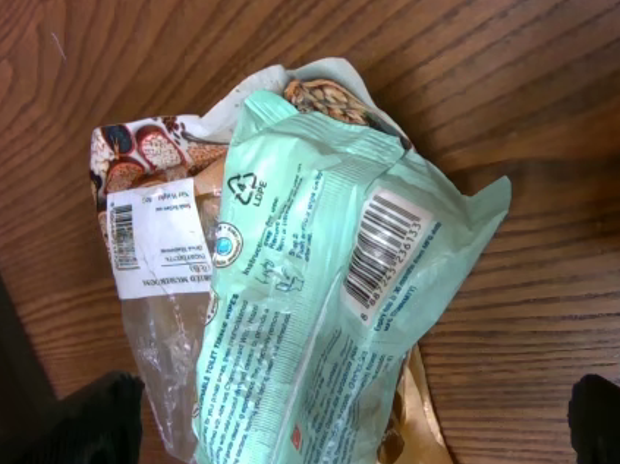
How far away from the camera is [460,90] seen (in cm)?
12.5

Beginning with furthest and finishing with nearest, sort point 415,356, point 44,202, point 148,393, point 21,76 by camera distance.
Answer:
point 44,202
point 21,76
point 148,393
point 415,356

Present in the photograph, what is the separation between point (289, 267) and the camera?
0.129 m

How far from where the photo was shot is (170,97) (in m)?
0.194

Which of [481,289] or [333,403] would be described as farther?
[481,289]

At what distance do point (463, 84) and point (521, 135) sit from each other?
2.1cm

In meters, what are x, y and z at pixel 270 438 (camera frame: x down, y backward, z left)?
(0.059, -0.138, 0.011)

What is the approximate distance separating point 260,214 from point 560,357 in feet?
0.312

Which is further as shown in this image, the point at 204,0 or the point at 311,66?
the point at 204,0

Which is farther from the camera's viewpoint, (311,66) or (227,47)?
(227,47)

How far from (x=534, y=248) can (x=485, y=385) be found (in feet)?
0.165

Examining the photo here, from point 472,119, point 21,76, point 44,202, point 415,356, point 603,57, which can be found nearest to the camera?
point 603,57

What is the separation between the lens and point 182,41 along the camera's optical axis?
18.2cm

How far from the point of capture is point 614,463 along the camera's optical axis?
75 millimetres

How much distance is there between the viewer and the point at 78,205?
0.261 metres

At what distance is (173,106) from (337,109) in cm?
9.0

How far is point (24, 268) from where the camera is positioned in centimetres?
32.3

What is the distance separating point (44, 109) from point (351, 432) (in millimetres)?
224

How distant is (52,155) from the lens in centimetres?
26.2

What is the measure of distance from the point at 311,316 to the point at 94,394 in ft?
0.187

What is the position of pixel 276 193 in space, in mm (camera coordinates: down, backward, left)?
(-10, -132, 9)

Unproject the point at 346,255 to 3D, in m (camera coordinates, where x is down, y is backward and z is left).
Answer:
(0.006, -0.118, -0.009)

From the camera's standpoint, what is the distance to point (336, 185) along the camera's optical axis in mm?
116
